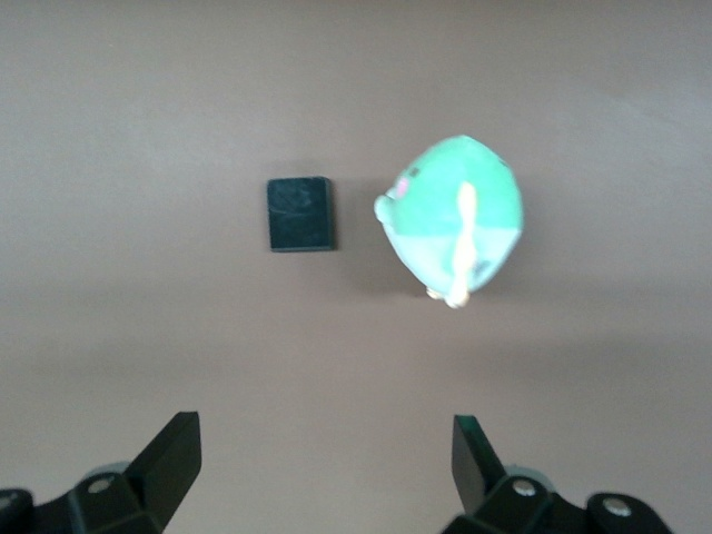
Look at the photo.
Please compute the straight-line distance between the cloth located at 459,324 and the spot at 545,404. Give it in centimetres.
no cloth in view
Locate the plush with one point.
456,218
